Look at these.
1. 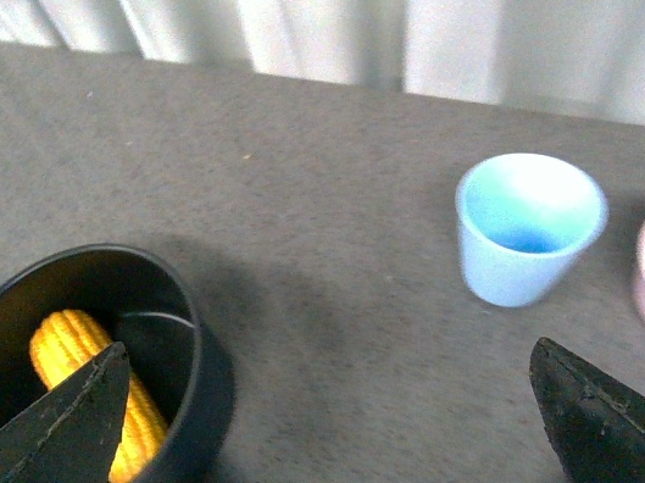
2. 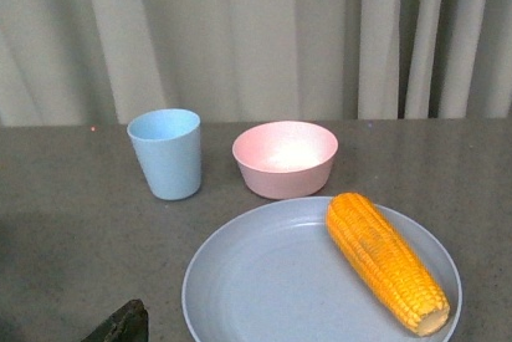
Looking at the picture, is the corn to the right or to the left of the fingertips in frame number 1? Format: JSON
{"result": "left"}
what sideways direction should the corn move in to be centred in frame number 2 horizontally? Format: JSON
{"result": "left"}
